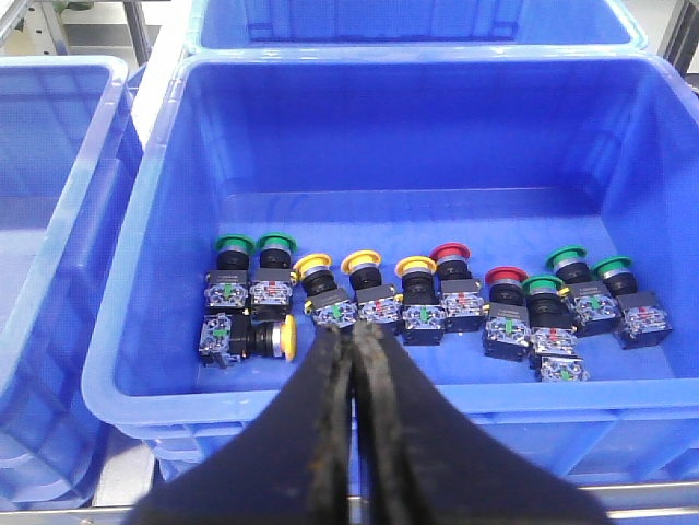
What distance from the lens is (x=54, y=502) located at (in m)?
0.365

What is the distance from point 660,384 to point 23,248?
534 millimetres

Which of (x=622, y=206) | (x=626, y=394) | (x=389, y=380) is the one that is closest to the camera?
(x=389, y=380)

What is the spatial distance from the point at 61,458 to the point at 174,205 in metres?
0.181

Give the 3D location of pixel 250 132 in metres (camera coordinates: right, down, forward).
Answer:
(-0.096, -0.101, 0.514)

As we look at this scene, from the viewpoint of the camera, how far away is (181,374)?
1.291 ft

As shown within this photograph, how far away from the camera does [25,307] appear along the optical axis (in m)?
0.300

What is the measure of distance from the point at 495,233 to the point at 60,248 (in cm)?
39.1

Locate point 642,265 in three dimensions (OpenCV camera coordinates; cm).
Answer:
(26.6, 2.5, 49.1)

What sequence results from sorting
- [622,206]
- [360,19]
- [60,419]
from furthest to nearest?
[360,19] > [622,206] > [60,419]

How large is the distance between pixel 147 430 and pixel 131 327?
0.059 m

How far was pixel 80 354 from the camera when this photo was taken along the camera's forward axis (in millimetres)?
360

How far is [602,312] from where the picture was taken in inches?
17.86

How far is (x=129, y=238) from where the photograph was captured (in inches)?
12.98

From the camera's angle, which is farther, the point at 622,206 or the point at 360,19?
the point at 360,19

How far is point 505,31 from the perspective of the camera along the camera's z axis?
753 millimetres

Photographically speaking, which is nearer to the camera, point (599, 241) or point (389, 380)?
point (389, 380)

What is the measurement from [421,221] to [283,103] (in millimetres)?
184

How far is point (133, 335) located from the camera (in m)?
0.308

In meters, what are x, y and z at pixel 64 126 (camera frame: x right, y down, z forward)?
(-0.263, -0.103, 0.498)

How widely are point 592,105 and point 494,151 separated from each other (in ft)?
0.319

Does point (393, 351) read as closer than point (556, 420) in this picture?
Yes

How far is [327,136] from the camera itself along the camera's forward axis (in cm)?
52.1
